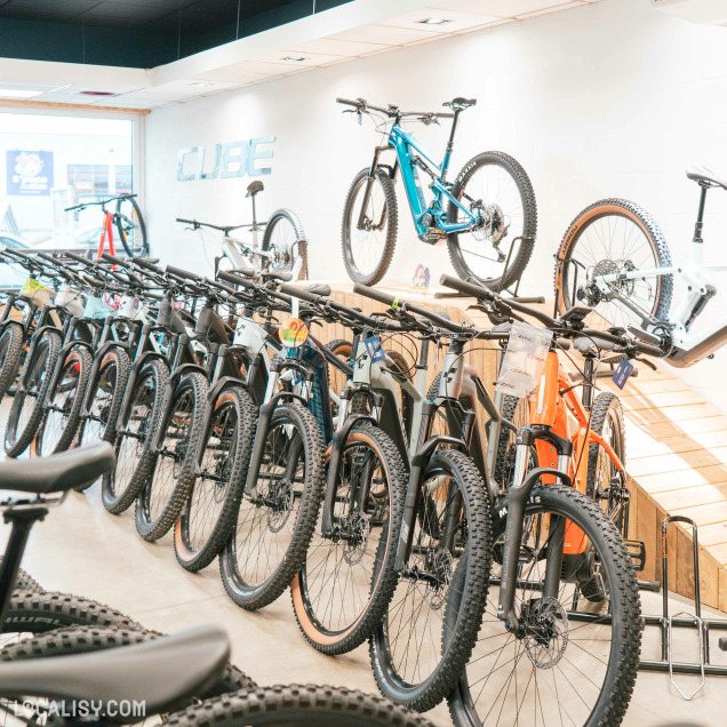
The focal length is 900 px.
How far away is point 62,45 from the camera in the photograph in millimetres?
9758

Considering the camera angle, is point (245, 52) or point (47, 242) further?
point (47, 242)

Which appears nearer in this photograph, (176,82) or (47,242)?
(176,82)

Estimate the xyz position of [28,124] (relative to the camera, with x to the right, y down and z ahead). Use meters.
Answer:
(-3.85, -2.75, 10.38)

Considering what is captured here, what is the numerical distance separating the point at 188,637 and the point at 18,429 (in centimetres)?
483

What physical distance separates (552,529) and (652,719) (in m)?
0.69

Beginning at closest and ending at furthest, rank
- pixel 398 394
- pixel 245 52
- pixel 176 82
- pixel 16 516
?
pixel 16 516 → pixel 398 394 → pixel 245 52 → pixel 176 82

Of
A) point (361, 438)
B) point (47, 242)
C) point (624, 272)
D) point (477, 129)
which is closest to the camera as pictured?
point (361, 438)

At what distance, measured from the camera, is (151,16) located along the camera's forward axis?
30.6 feet

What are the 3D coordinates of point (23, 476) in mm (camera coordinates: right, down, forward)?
(-459, 152, 1222)

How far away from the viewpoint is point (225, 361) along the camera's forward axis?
377 centimetres

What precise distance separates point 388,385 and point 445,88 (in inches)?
140

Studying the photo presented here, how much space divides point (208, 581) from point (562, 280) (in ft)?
8.03

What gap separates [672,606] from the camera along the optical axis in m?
3.40

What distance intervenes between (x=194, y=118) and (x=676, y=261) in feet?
21.1

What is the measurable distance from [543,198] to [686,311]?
1.71 metres

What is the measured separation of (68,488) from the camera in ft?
4.06

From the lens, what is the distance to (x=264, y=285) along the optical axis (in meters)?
3.74

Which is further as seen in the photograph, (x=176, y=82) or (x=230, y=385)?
(x=176, y=82)

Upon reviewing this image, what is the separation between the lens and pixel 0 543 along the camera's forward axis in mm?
3662

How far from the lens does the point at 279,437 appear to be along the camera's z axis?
330 cm

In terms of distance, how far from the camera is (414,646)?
9.59ft

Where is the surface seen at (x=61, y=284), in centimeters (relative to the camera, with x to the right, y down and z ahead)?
(-180, -47, 539)
